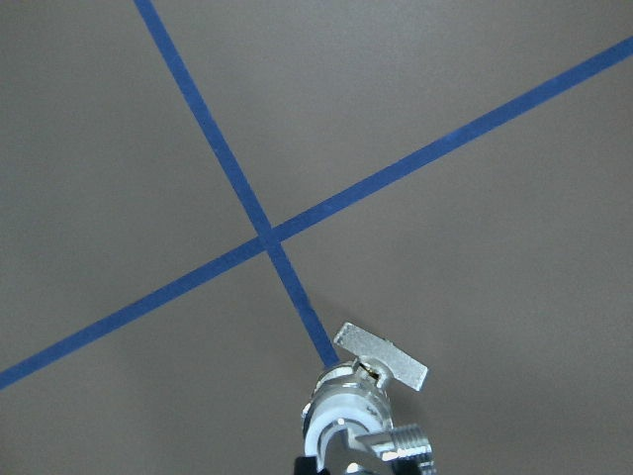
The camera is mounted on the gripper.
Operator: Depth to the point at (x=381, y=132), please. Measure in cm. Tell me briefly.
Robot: Approximately 27.7 cm.
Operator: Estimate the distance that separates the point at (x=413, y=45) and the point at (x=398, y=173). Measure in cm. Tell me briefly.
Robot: Close to 7.9 cm.
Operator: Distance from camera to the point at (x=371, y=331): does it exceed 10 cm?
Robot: yes
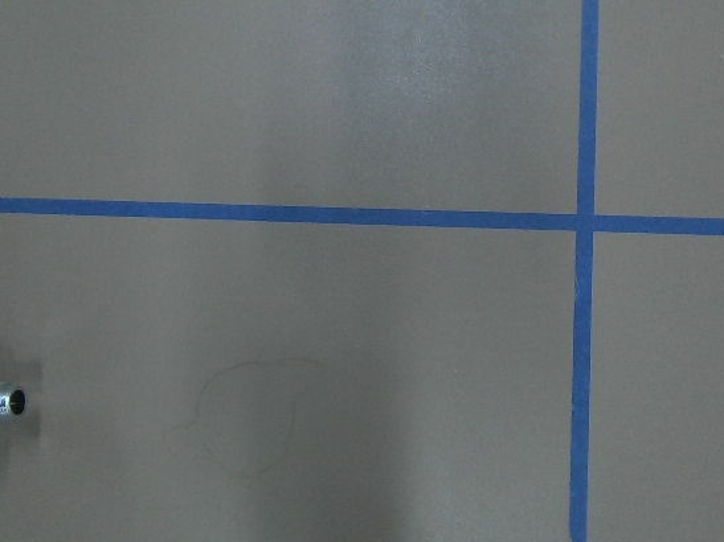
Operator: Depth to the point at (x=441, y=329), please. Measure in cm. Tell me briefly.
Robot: Approximately 37.3 cm.
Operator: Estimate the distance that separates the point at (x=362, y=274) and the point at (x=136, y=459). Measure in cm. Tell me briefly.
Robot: Close to 18.2 cm.
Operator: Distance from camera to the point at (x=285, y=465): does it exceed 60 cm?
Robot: no
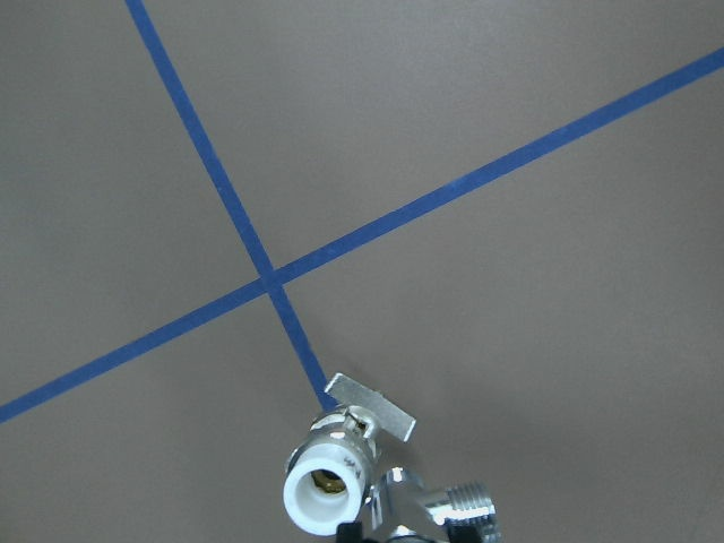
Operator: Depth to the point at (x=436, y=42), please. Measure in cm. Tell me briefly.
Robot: Approximately 30.6 cm.
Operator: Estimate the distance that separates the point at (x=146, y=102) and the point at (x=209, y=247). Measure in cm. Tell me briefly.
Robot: Close to 10.0 cm.
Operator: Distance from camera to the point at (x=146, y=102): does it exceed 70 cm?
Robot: no
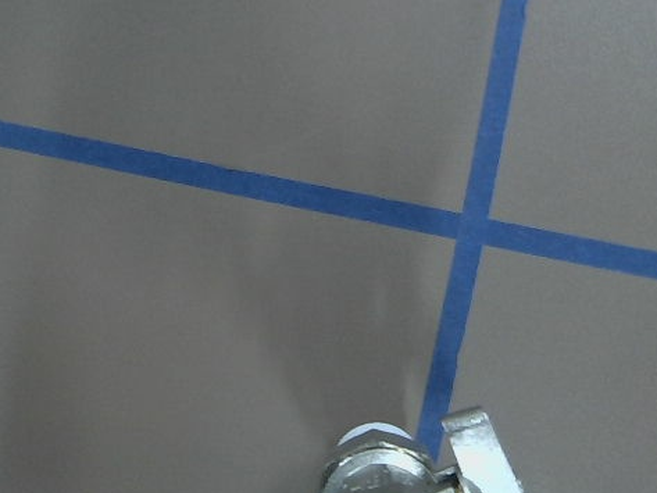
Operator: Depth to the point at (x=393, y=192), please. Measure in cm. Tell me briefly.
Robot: Approximately 24.3 cm.
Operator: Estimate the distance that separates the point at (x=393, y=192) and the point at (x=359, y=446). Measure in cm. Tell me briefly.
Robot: Close to 9.4 cm.
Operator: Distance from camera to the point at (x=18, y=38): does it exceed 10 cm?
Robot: yes
